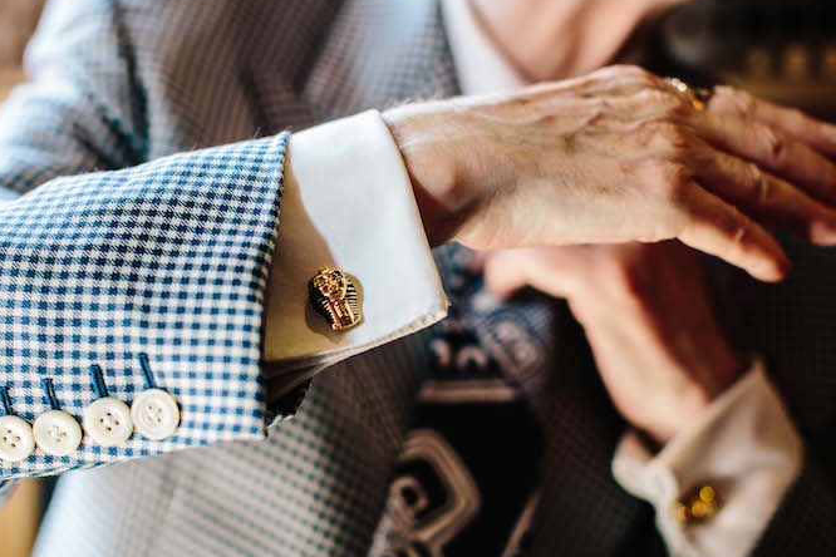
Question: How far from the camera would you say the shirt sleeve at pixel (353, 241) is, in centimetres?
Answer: Maybe 34.5 cm.

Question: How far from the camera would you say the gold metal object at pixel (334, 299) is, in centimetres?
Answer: Maybe 33.7 cm.

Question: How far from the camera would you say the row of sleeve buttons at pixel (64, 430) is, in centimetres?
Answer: Maybe 32.9 cm.

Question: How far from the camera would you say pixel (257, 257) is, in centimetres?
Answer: Maybe 32.8 cm.

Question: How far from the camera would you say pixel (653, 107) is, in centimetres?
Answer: Maybe 40.5 cm.

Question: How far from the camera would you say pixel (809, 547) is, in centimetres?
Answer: Maybe 50.2 cm.

